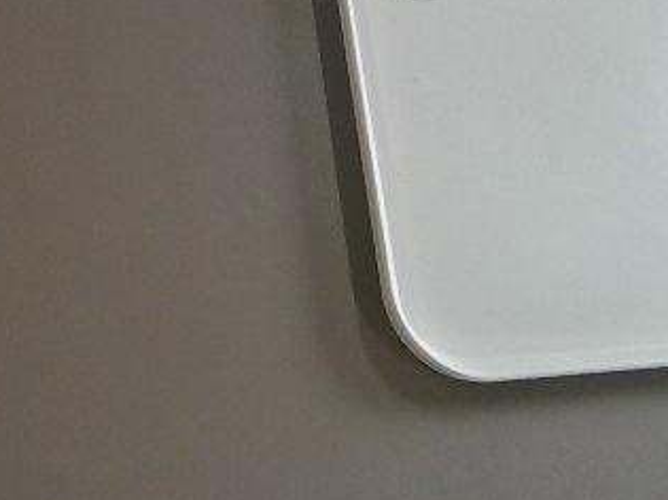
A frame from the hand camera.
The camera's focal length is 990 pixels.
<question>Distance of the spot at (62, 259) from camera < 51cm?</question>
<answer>yes</answer>
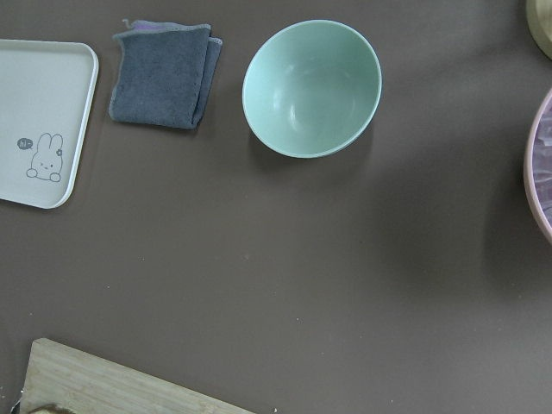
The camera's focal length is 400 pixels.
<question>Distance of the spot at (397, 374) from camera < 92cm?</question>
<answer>yes</answer>
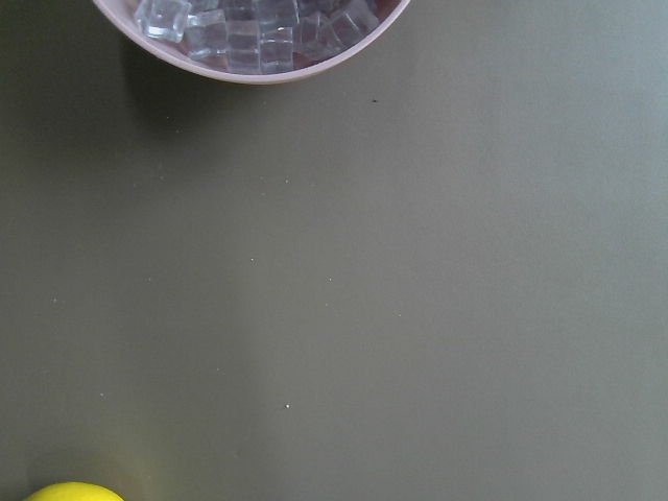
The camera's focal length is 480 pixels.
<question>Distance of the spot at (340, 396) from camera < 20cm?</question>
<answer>no</answer>
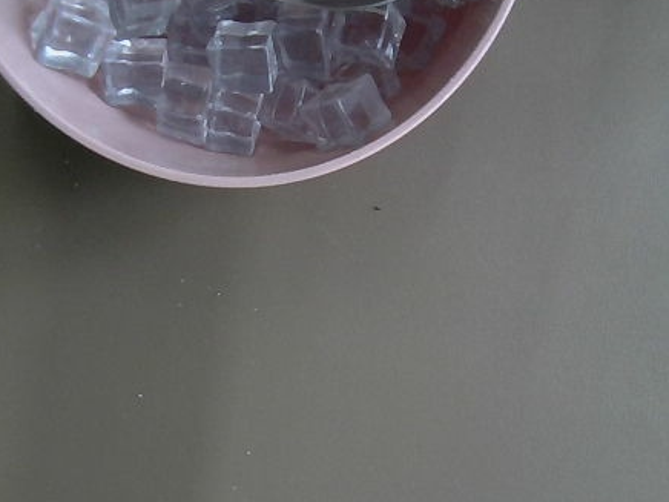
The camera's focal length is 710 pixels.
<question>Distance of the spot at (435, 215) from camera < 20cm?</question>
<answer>no</answer>
